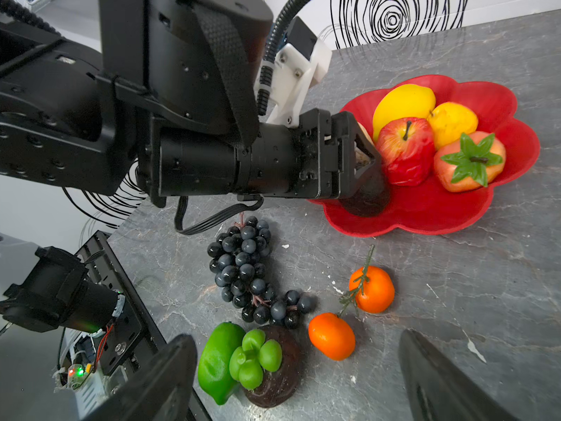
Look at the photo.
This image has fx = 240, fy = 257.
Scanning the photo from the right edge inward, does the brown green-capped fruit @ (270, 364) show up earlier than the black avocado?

No

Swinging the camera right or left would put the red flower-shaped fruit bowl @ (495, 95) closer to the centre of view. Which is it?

Right

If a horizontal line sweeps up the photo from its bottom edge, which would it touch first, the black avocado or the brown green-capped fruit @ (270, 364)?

The brown green-capped fruit

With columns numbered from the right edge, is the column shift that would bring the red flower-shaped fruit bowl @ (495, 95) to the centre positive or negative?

Positive

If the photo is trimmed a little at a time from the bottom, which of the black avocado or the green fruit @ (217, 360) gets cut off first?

The green fruit

